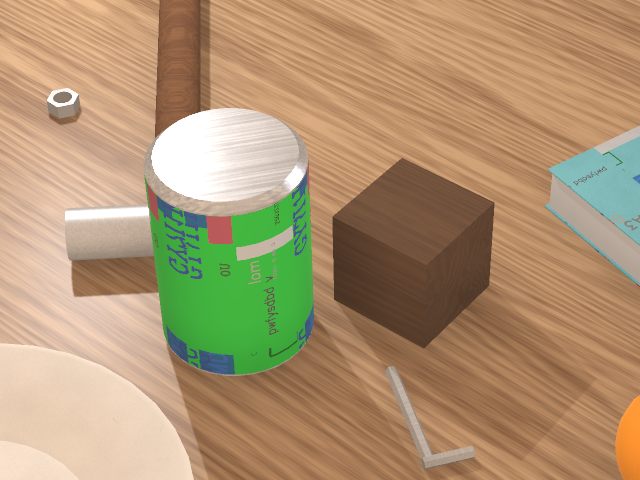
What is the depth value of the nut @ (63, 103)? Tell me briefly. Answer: Seen from the camera, the nut @ (63, 103) lies at a depth of 36.5 in.
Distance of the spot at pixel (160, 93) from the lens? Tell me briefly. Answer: The spot at pixel (160, 93) appears at a camera distance of 35.8 in.
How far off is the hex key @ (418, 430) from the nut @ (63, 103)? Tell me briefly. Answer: The distance from the nut @ (63, 103) to the hex key @ (418, 430) is 12.2 in.
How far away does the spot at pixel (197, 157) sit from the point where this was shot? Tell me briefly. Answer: The camera is separated from the spot at pixel (197, 157) by 28.6 in.
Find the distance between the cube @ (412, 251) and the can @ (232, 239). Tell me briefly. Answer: The 3D distance between the cube @ (412, 251) and the can @ (232, 239) comes to 3.7 in.
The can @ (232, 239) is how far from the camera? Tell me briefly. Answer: Relative to the camera, the can @ (232, 239) sits at a depth of 28.1 in.
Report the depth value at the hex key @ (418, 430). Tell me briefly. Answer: The z-distance from the camera to the hex key @ (418, 430) is 29.3 in.
